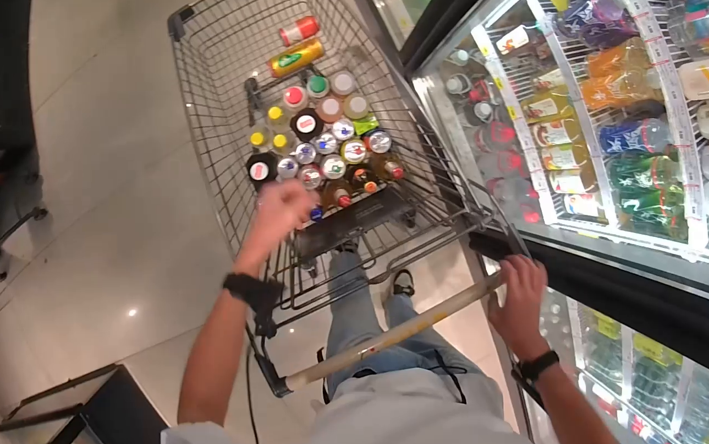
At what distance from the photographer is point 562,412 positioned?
361 mm

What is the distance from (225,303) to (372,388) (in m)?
0.245

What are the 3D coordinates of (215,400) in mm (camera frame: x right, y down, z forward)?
(-173, 212, 343)

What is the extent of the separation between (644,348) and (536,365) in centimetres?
55.6

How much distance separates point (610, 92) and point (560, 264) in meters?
0.402

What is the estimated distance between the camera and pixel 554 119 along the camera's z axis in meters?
0.731

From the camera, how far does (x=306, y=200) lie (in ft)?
1.610

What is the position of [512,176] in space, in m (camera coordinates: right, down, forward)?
(0.517, -0.154, 1.022)

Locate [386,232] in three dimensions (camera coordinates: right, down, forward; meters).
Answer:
(0.127, 0.043, 1.332)

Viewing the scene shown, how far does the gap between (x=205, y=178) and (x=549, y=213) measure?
909 millimetres

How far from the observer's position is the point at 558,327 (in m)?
1.096

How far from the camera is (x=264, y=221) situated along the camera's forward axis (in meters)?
0.449

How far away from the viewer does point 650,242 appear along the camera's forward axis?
509 mm

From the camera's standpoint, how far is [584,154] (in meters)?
0.701

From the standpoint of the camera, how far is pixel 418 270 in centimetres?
142.4

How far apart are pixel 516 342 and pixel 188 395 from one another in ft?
1.573

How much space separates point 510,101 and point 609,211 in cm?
40.4

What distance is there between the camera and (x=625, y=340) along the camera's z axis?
2.223 ft
